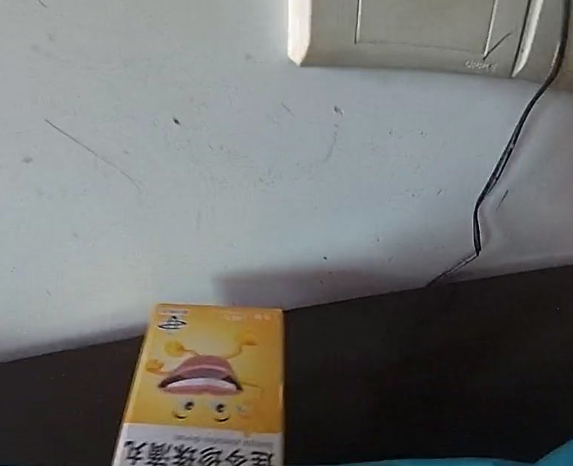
Q1. What's the camera depth reading for the point at x=55, y=92? No need to be exact. Write numbers in words.
A1. twelve centimetres

Q2. I need to know: is the point at x=501, y=95 nearer the camera than the point at x=67, y=138 is?
A2. no

Q3. How much larger is the depth of the point at x=380, y=153 than that of the point at x=178, y=122? No need to be exact. Write numbers in words.
A3. three centimetres

Q4. how far away is the point at x=392, y=46 from the point at x=380, y=153
No need to be exact. Write numbers in words.
A4. five centimetres

Q5. Using depth, how far is the point at x=145, y=266 from the point at x=67, y=138? No need to be exact. Write numbers in words.
A5. seven centimetres

Q6. How far away does the point at x=392, y=46 sit from the point where this was shot? No need to be exact. Write numbers in words.
A6. fourteen centimetres

